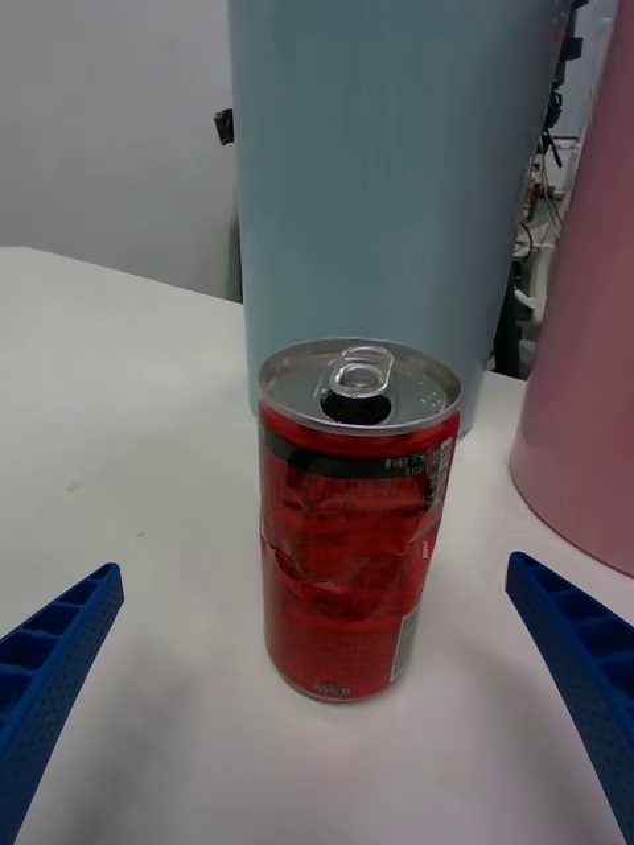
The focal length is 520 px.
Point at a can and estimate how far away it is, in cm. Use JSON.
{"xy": [355, 465], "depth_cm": 11.6}
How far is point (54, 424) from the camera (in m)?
0.307
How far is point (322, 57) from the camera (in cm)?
19.5
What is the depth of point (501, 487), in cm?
26.6
